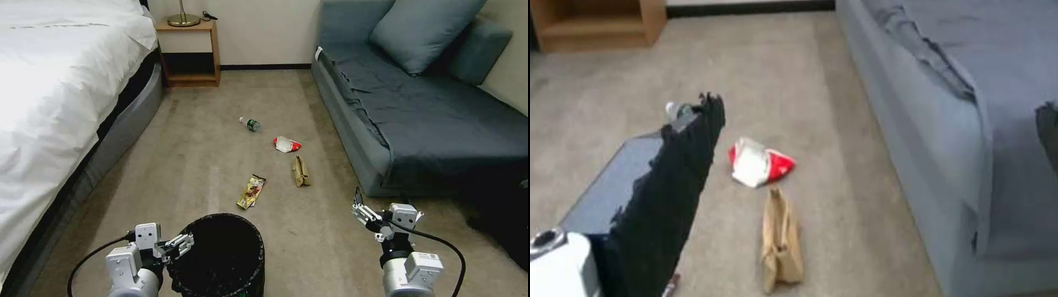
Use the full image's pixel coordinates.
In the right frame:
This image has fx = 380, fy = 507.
Is the red-and-white wrapper at 758,164 nearer to the camera than the brown paper bag at 780,241, or the other way round?
the brown paper bag
If you measured the red-and-white wrapper at 758,164 with a tape, what would you get along its longest side?
~0.145 m
